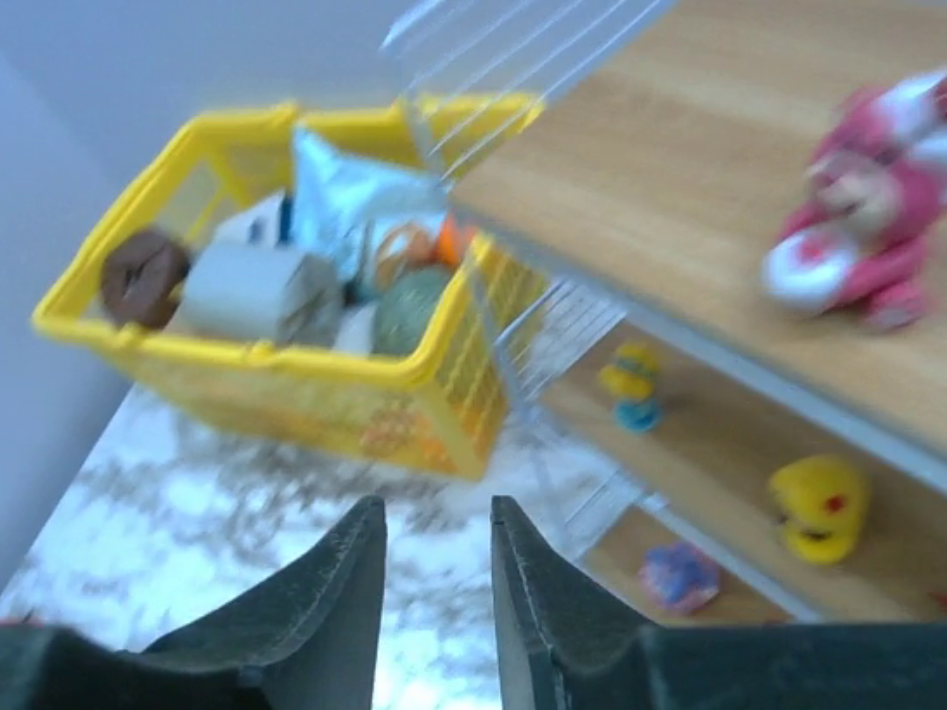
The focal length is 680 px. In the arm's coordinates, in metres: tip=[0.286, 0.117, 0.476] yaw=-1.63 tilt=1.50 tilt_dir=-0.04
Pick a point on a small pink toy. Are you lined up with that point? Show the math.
Small pink toy: pixel (897, 163)
Where the gripper would land, going straight down: (488, 583)
Error right in the image ≈ 0.118 m
Error up in the image ≈ 0.073 m
Image right, in the arm's axes = (cos(yaw), sin(yaw)) = (cos(-1.63), sin(-1.63)) = (-0.059, -0.998)
Image up, in the arm's axes = (-sin(yaw), cos(yaw)) = (0.998, -0.059)
Move = error right × image right + error up × image up = 0.118 × (-0.059, -0.998) + 0.073 × (0.998, -0.059) = (0.066, -0.122) m
New position = tip + move = (0.286, 0.117) + (0.066, -0.122) = (0.352, -0.005) m
Distance to move = √(0.066² + (-0.122)²) = 0.139 m
Lined up (within 0.02 m)? 0.139 ≥ 0.02, so no
